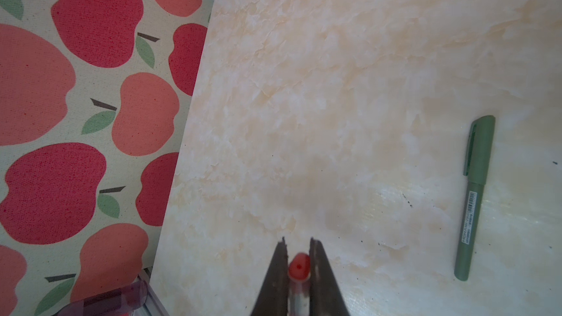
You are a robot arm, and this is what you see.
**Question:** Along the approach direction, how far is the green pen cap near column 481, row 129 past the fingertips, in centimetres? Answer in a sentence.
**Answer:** Looking down the gripper's axis, the fingertips are behind the green pen cap near column 481, row 129 by 11.2 centimetres.

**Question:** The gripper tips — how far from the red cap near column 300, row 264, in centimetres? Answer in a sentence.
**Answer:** The separation between the fingertips and the red cap near column 300, row 264 measures 0.7 centimetres.

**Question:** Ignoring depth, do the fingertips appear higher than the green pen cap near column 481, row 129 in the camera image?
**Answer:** No.

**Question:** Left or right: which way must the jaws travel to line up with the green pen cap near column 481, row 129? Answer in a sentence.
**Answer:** Relative to my fingers, the green pen cap near column 481, row 129 is on my right.

